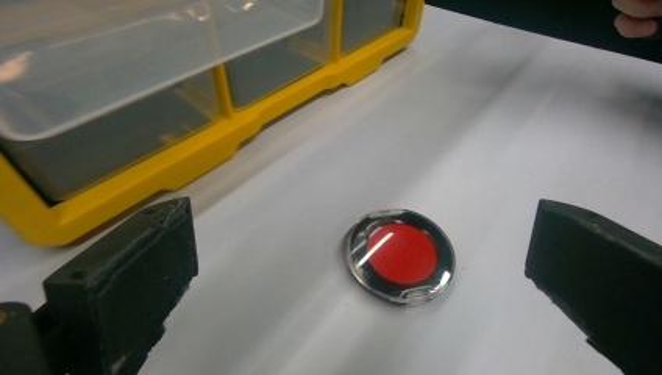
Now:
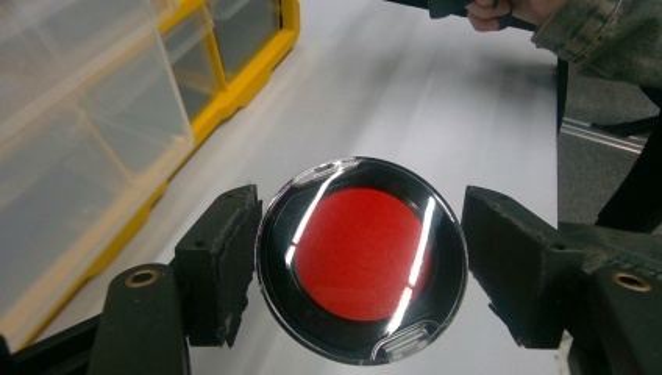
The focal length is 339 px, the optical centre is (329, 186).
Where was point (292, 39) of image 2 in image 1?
[409, 38]
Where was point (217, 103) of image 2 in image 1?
[325, 71]
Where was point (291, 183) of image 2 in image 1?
moved
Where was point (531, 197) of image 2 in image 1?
out of view
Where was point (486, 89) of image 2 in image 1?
[624, 115]
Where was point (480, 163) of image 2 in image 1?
[612, 183]
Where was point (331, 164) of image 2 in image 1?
moved
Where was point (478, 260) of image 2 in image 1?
on the gripper
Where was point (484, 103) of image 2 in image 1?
[622, 127]
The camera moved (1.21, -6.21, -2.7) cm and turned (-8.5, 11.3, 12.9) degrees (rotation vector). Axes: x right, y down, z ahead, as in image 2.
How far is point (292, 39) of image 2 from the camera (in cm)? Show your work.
Same point in image 1: (409, 38)
Lens distortion: small
Corrected for the turn = (409, 38) rotated by (8.5, -11.3, -12.9) degrees = (302, -31)
Shift in y = -31 - 39 = -70 px
Pixels from centre = -31 - 186 = -217 px
Depth = (focal length * move down - pixels from centre * move ahead) / shift = (339 * (-6.21) - (-217) * (-2.7)) / (-70) = (-2105.19 - 585.9) / (-70) = -2691.09 / (-70) = 38.4 cm
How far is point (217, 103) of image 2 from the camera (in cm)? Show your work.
Same point in image 1: (325, 71)
Lens distortion: small
Corrected for the turn = (325, 71) rotated by (8.5, -11.3, -12.9) degrees = (221, 19)
Shift in y = 19 - 103 = -84 px
Pixels from centre = 19 - 186 = -167 px
Depth = (focal length * move down - pixels from centre * move ahead) / shift = (339 * (-6.21) - (-167) * (-2.7)) / (-84) = (-2105.19 - 450.9) / (-84) = -2556.09 / (-84) = 30.4 cm
